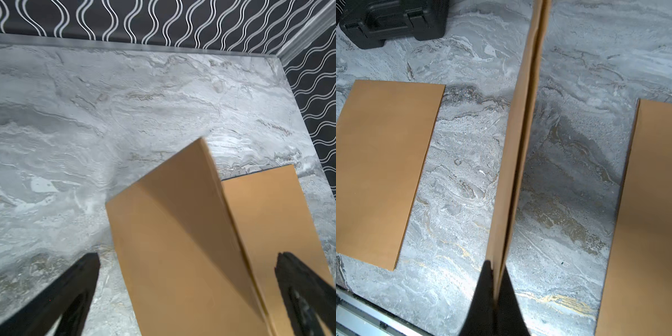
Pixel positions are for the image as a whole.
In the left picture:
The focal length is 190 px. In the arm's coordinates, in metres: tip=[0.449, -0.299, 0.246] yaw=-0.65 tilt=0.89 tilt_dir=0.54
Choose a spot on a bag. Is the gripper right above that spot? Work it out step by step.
Bag: at (181, 247)
Going straight down, the gripper lands at: (140, 245)
Error right in the picture: about 0.022 m
Error up in the picture: about 0.002 m
Picture right, in the arm's axes = (cos(yaw), sin(yaw)) = (cos(-0.65), sin(-0.65)) = (0.796, -0.605)
Picture up, in the arm's axes = (-sin(yaw), cos(yaw)) = (0.605, 0.796)
Move = error right * picture right + error up * picture up = 0.022 * (0.796, -0.605) + 0.002 * (0.605, 0.796) = (0.019, -0.012) m
Target = tip + move = (0.449, -0.299) + (0.019, -0.012) = (0.468, -0.311) m
Distance to move = sqrt(0.019^2 + (-0.012)^2) = 0.022 m
Lined up (within 0.02 m)? 0.022 >= 0.02, so no
